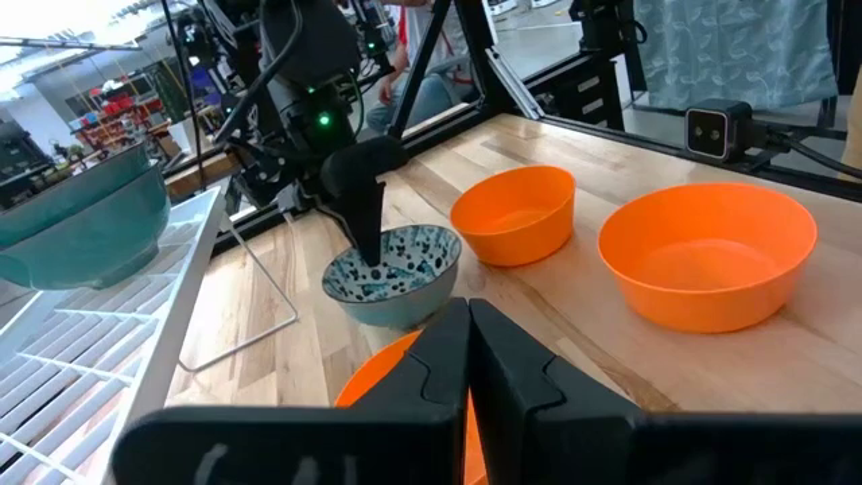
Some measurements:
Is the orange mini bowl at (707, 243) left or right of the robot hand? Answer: right
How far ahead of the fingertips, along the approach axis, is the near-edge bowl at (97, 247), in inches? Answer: roughly 6in
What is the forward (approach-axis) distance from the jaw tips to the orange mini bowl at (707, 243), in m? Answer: roughly 0.21m
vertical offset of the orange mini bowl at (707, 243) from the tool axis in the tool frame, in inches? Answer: 2in down
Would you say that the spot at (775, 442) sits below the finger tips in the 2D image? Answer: yes
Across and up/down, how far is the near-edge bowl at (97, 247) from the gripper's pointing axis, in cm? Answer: 21cm left, 3cm down
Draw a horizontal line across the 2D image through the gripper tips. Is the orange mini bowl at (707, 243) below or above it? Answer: above
